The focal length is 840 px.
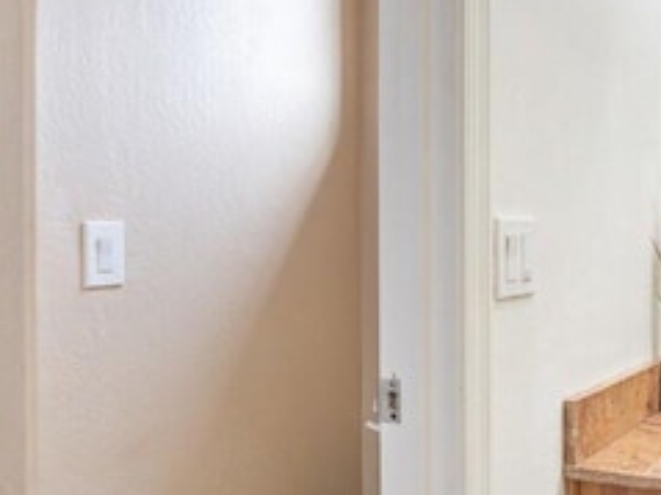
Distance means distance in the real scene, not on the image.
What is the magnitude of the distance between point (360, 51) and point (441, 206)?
1.43m

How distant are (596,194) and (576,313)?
22 cm

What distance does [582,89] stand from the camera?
53.6 inches

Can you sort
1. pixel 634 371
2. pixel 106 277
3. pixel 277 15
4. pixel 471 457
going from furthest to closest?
pixel 277 15 → pixel 106 277 → pixel 634 371 → pixel 471 457

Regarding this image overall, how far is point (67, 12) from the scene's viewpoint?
1757 millimetres

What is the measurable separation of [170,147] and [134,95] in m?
0.14

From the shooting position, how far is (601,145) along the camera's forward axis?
143 centimetres

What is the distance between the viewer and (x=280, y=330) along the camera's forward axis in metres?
2.25

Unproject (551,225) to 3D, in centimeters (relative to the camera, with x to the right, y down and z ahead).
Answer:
(35, -3, 127)

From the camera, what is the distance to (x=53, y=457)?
176 cm

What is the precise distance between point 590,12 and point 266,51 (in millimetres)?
990

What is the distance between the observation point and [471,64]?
110 centimetres

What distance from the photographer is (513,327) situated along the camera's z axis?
3.89 feet

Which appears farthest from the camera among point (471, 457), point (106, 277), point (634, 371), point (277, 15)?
point (277, 15)

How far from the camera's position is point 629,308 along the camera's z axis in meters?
1.53

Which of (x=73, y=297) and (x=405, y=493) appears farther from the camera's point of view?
(x=73, y=297)

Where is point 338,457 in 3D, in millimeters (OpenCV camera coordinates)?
(41, 589, 2427)

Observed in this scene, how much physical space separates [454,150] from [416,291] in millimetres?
195

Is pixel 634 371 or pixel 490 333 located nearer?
pixel 490 333

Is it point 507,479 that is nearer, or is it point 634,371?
point 507,479

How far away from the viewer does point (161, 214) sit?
6.41 feet

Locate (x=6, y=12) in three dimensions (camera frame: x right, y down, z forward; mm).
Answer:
(-562, -432, 1749)

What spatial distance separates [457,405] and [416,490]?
0.45 ft
